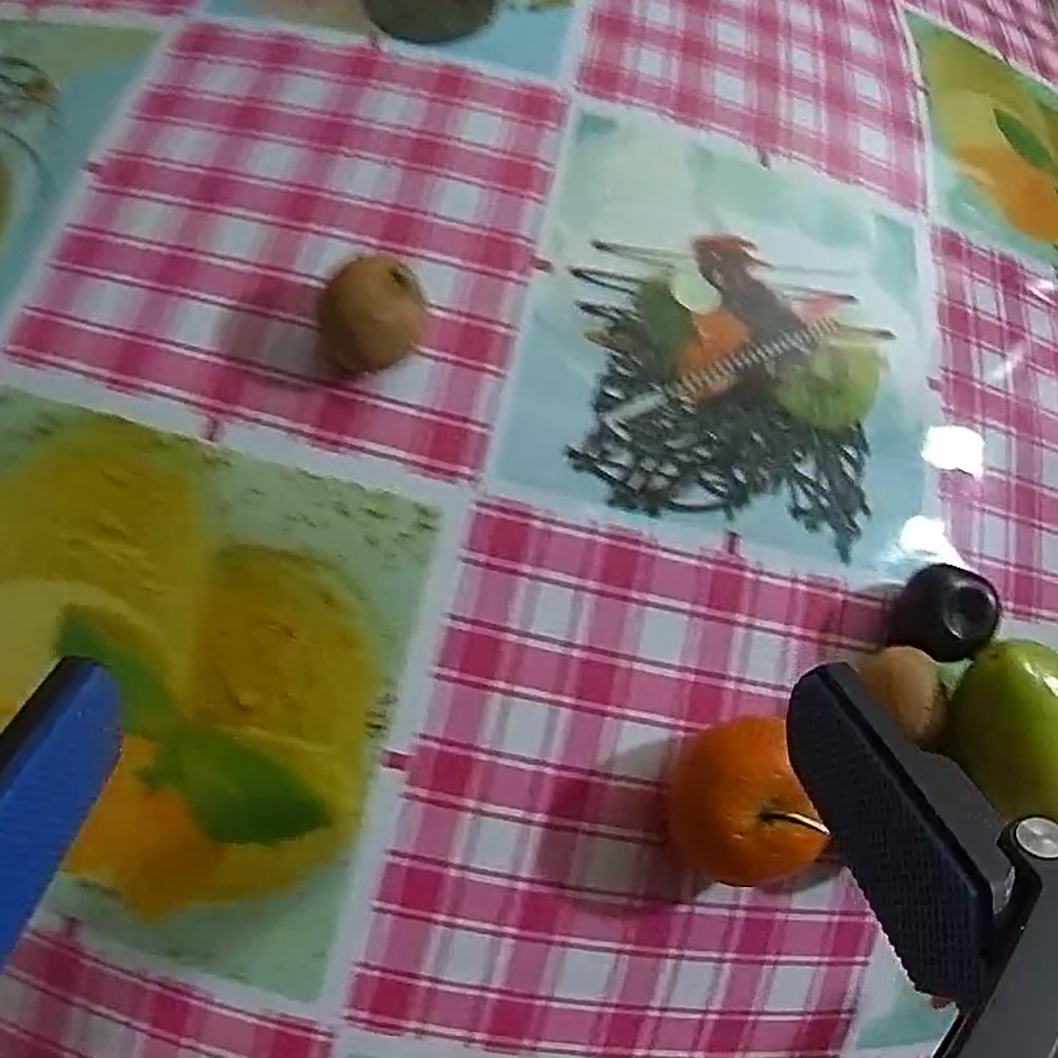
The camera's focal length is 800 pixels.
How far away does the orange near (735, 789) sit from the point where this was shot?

13.6 centimetres

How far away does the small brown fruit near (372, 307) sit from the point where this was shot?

16.9 centimetres

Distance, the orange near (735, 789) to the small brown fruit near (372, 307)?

12.3 centimetres

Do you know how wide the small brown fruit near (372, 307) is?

2.3 centimetres

